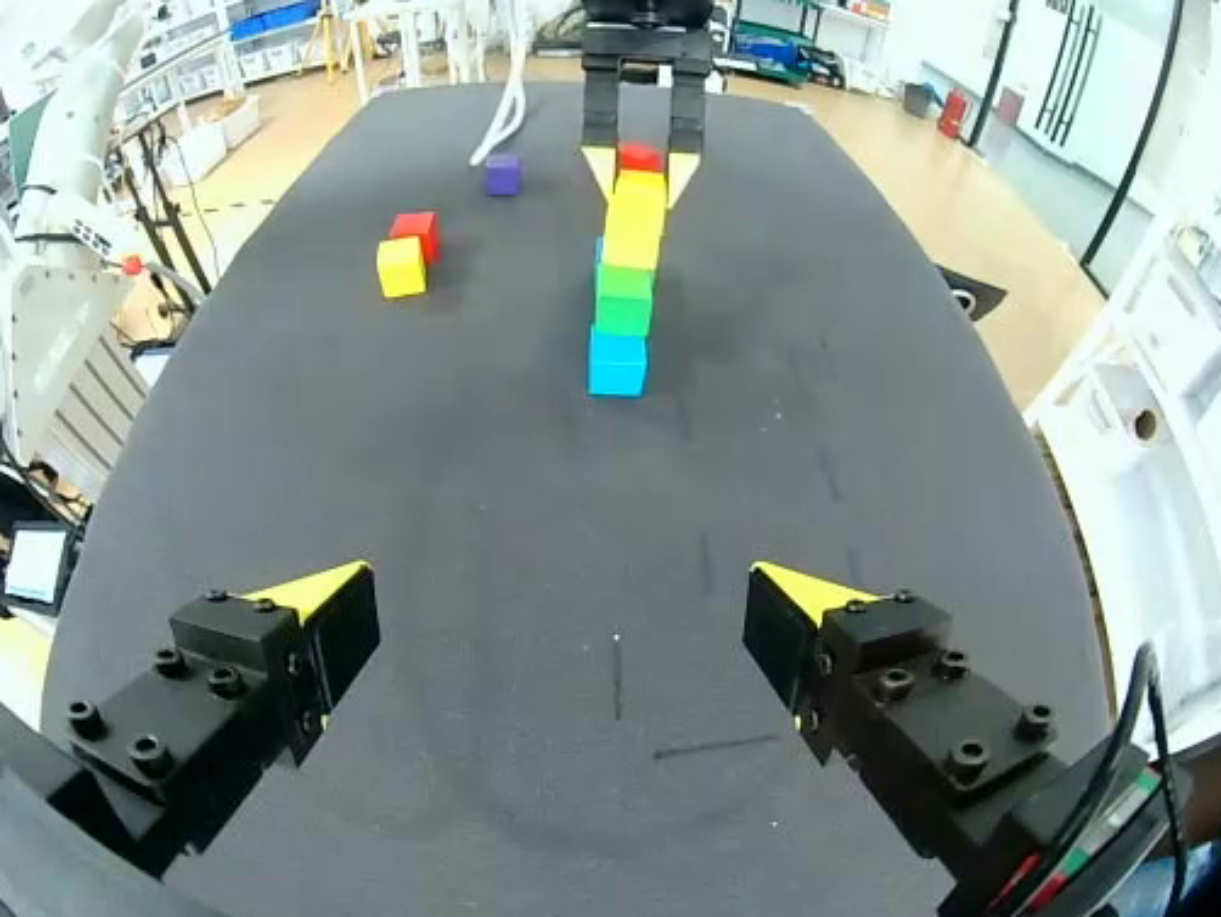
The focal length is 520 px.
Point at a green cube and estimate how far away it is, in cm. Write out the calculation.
Location: (626, 300)
Endpoints: (621, 335), (626, 267)
Size in pixels = √((626 − 621)² + (335 − 267)²) = 68 px
True size ≈ 3.7 cm
Depth = focal length × true size ÷ size in pixels = 520 × 3.7 ÷ 68 = 28.3 cm
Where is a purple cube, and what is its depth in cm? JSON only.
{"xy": [502, 171], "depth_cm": 42.8}
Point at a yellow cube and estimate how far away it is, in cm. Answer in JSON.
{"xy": [400, 256], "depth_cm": 33.6}
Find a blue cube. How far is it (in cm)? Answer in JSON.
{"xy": [616, 373], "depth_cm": 28.9}
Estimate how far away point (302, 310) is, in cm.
34.5
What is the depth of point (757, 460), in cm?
27.4
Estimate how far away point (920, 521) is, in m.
0.247
